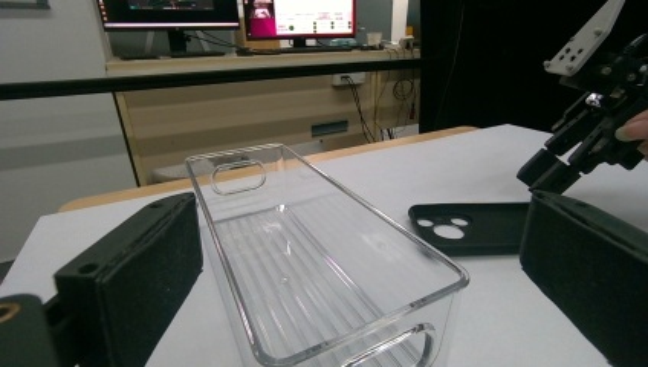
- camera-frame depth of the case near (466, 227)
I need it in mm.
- 327 mm
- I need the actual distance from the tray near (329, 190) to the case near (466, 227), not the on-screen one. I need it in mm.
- 156 mm
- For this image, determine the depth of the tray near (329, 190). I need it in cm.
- 26.3 cm
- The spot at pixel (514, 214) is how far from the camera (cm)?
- 34.3 cm
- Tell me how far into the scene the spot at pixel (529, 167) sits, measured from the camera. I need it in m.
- 0.359 m
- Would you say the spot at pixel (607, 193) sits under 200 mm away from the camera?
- no
